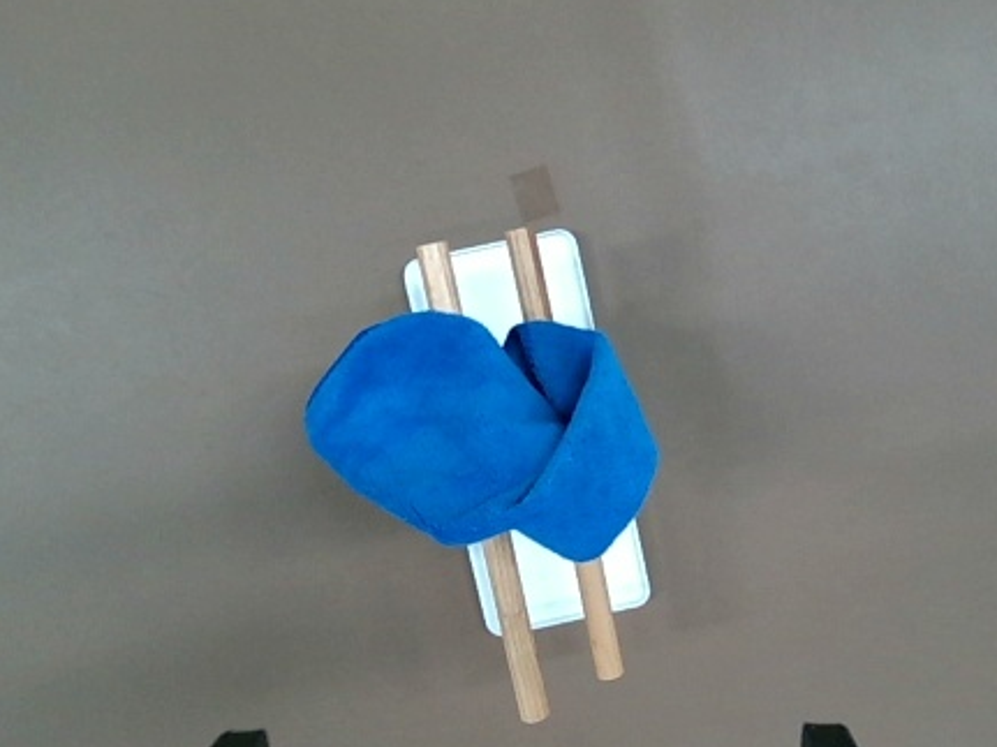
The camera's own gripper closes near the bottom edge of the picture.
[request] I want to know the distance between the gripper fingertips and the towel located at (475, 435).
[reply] Close to 0.229 meters.
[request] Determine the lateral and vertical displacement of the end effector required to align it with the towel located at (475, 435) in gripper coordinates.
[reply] Go 0.042 meters left and 0.030 meters up.
